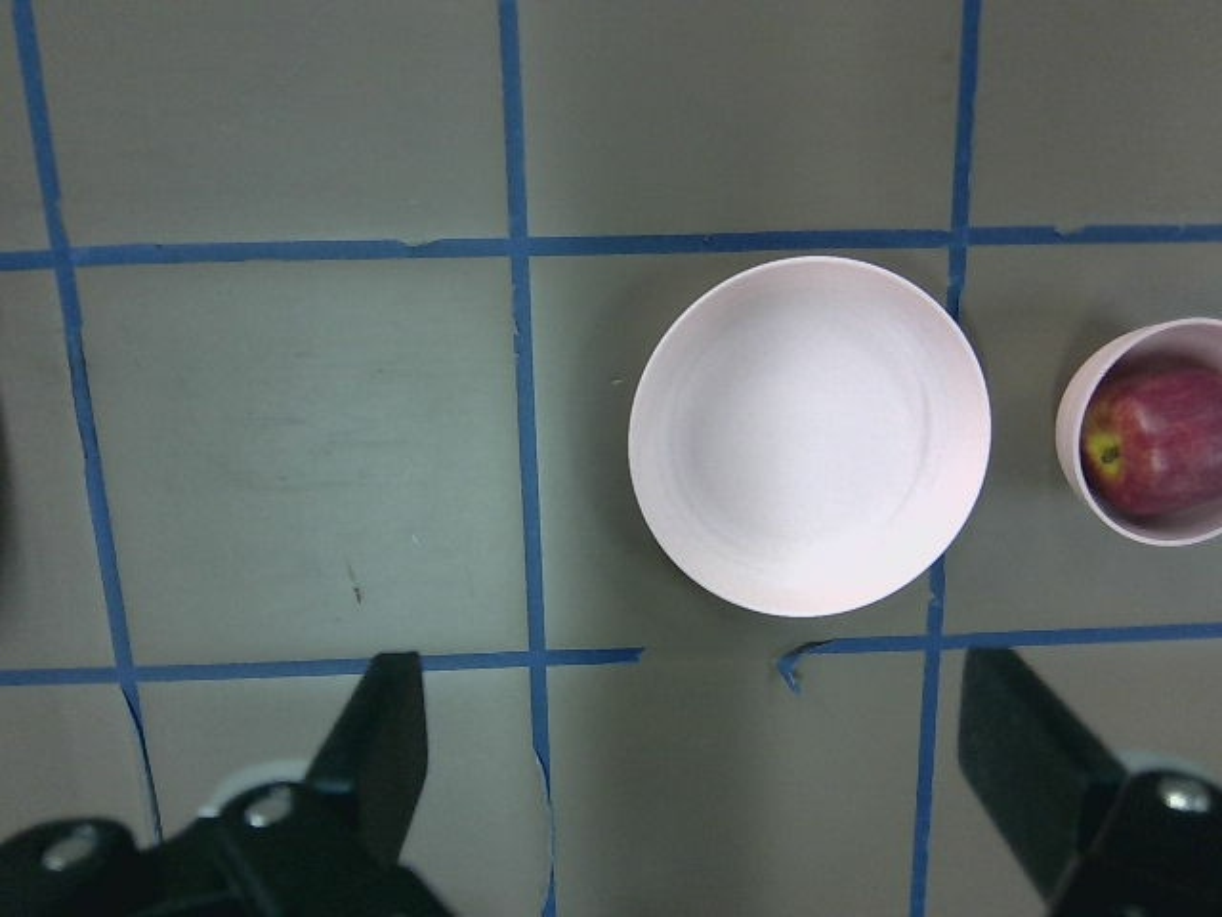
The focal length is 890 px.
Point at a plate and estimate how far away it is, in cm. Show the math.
Position in the image: (812, 438)
Opposite edges: (809, 256), (809, 618)
Size in pixels = 618 - 256 = 362 px
True size ≈ 19.7 cm
Distance from the camera = focal length · true size / size in pixels = 890 · 19.7 / 362 = 48.4 cm
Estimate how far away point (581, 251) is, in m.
0.47
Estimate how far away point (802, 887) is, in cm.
56.9
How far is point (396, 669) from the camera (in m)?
0.14
